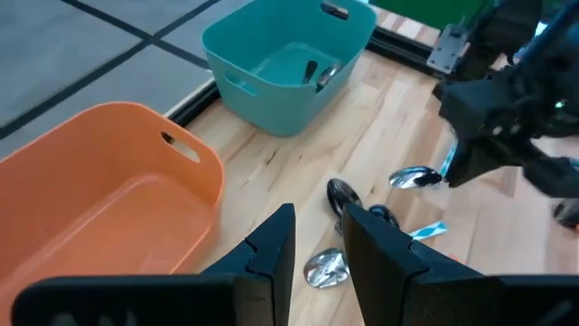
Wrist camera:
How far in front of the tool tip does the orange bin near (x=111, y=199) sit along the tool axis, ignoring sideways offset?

24 cm

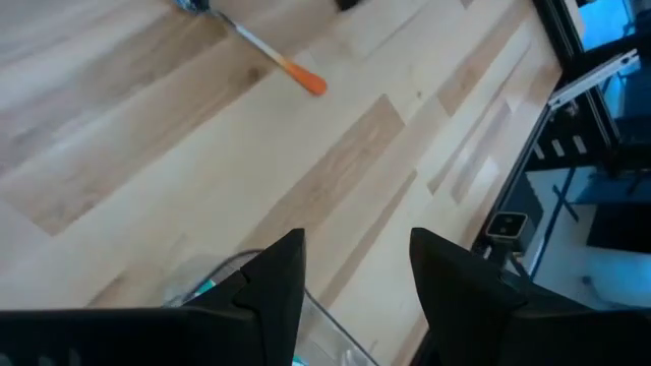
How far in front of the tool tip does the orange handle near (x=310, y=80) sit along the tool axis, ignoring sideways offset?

24 cm

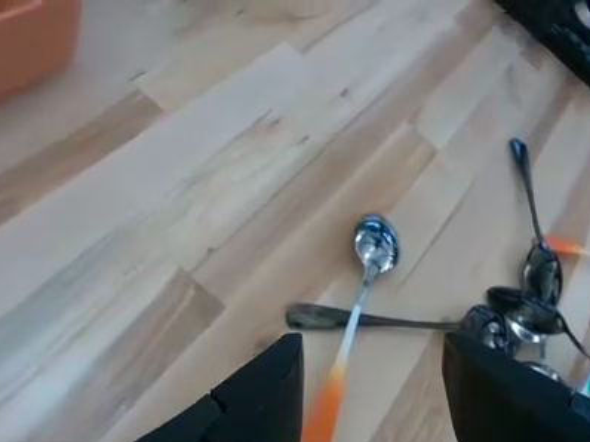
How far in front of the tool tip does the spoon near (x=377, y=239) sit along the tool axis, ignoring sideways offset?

27 cm

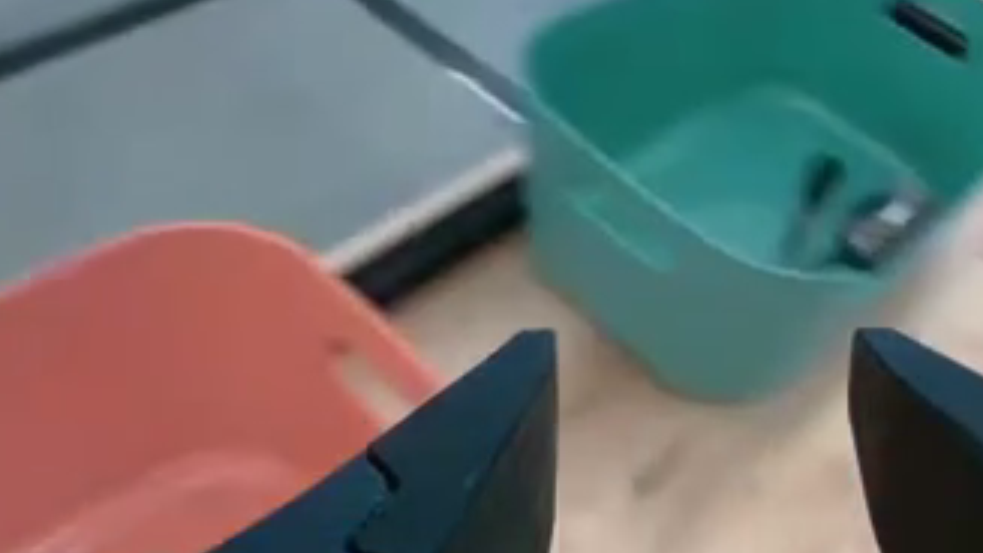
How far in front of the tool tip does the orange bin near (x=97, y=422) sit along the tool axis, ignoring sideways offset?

20 cm

